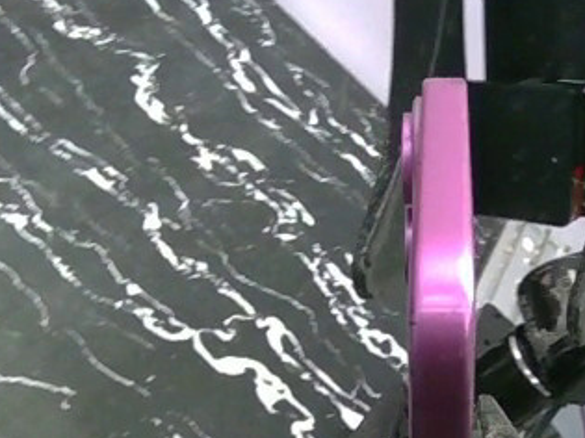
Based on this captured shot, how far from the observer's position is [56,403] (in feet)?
1.341

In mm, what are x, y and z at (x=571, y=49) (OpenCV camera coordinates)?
(92, -57, 261)

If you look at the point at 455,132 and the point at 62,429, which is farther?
the point at 62,429

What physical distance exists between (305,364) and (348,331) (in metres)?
0.053

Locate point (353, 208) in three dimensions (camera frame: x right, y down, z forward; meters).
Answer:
(0.051, -0.008, 0.652)

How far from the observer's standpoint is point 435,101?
12.6cm

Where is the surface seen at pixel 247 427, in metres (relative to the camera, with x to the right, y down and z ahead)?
(-0.024, 0.118, 0.459)

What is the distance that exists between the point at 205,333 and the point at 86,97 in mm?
180

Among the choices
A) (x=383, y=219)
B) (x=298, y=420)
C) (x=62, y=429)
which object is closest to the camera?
(x=383, y=219)

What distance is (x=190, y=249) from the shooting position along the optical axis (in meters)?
0.525

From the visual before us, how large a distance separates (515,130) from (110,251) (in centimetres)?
28.2

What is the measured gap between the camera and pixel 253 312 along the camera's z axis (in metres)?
0.520

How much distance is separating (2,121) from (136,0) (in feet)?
0.631

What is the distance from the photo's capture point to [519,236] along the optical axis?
30.37 inches

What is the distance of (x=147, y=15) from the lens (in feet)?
2.158

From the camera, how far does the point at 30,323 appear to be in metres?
0.431

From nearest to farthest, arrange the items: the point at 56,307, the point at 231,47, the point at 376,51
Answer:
1. the point at 56,307
2. the point at 231,47
3. the point at 376,51

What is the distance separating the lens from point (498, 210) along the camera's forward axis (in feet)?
0.959

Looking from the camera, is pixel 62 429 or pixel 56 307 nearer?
pixel 62 429

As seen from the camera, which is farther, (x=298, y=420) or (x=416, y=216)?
(x=298, y=420)

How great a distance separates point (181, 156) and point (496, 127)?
0.328 m

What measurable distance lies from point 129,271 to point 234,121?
0.189 metres

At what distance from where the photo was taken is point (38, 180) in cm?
49.4
